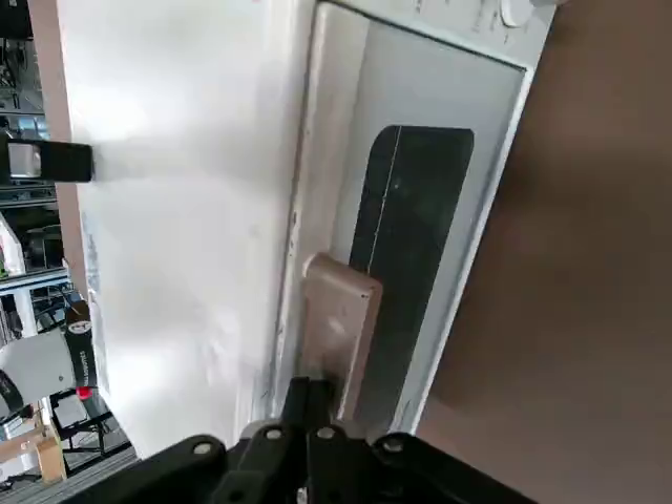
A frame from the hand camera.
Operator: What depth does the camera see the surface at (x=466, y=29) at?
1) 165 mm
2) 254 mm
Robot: 1
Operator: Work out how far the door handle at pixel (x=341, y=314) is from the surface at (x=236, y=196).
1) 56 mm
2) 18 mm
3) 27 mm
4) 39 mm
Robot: 1
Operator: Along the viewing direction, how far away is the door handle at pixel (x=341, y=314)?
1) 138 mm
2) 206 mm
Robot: 1
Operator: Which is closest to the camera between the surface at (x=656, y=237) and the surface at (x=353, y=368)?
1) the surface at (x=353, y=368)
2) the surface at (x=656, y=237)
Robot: 1
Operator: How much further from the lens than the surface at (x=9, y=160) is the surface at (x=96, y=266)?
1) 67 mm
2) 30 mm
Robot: 1
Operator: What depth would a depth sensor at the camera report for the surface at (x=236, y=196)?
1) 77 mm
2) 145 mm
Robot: 2
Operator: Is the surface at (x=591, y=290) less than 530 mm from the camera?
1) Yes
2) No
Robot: 1
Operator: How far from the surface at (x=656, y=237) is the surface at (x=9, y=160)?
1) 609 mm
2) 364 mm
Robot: 2
